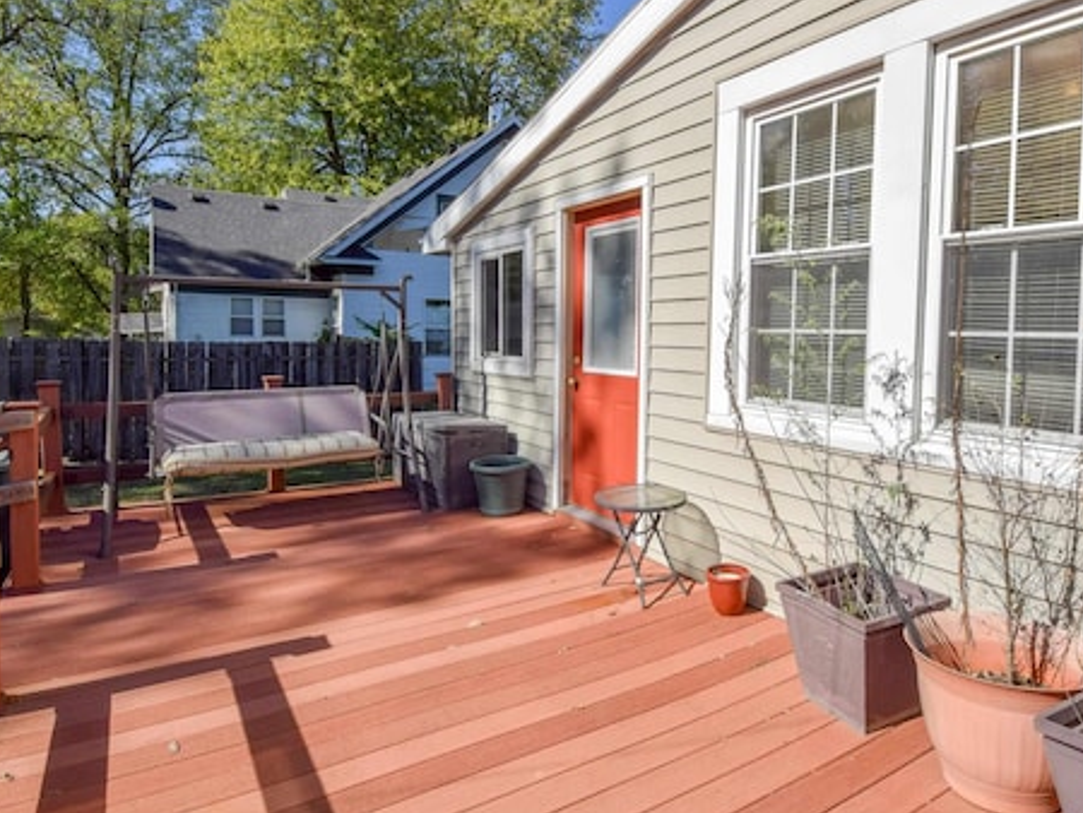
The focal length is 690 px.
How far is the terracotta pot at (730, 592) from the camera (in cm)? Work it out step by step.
Edges: (728, 563), (728, 616)
Actual span ~ 24.5 cm
Span in pixels = 616 - 563 = 53 px
Depth = focal length * actual span / span in pixels = 690 * 24.5 / 53 = 319.0 cm
